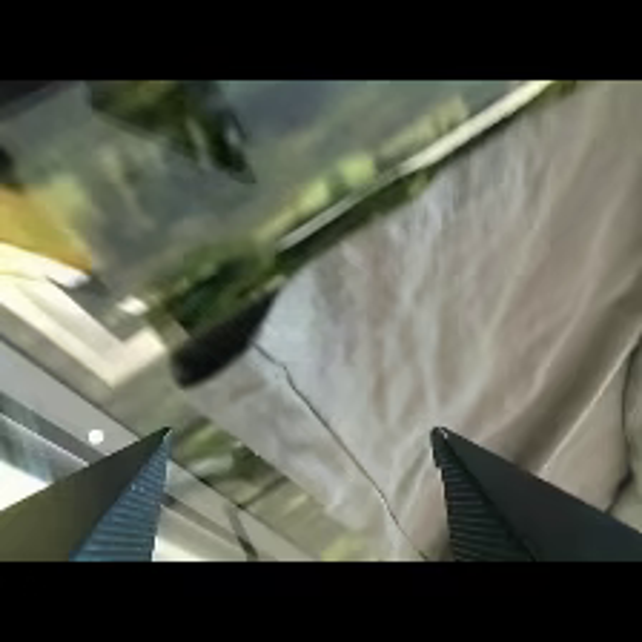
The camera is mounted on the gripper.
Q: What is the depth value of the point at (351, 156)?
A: I'd say 18.1 cm.
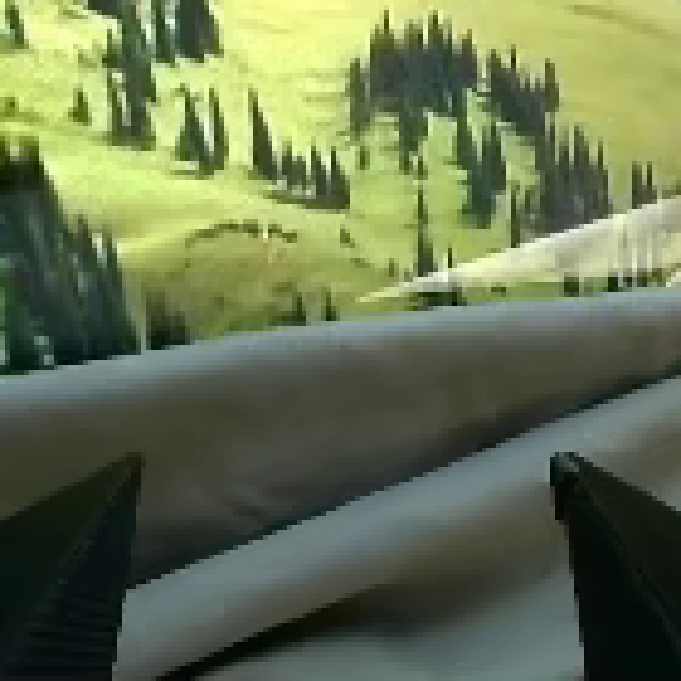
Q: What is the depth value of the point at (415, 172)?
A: I'd say 34.2 cm.
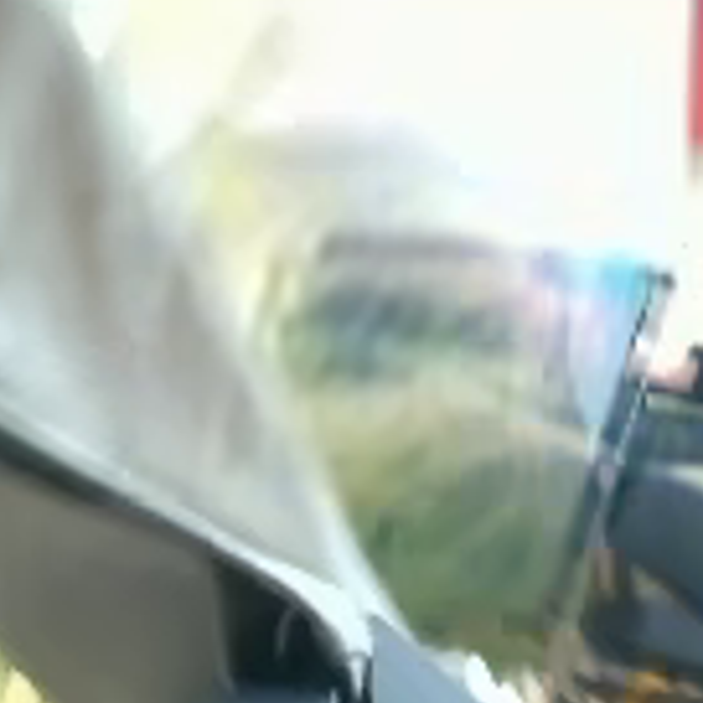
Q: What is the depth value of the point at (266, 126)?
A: I'd say 54.1 cm.
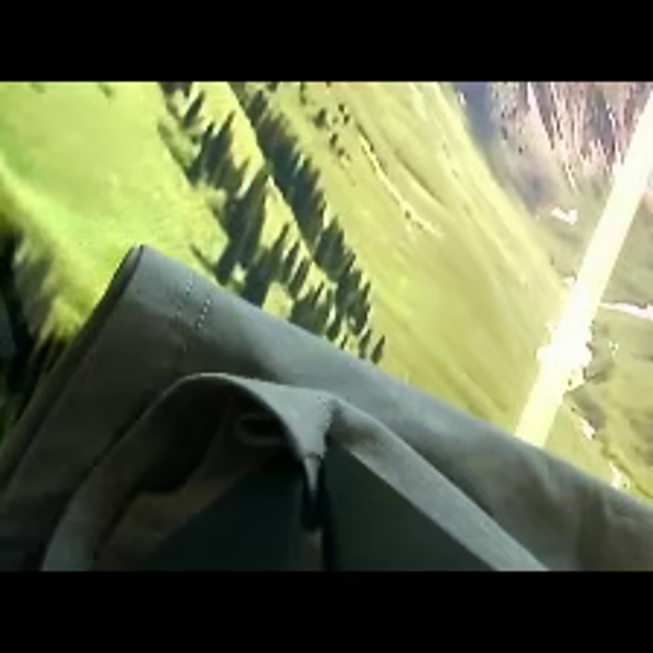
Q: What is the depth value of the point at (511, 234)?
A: I'd say 28.0 cm.
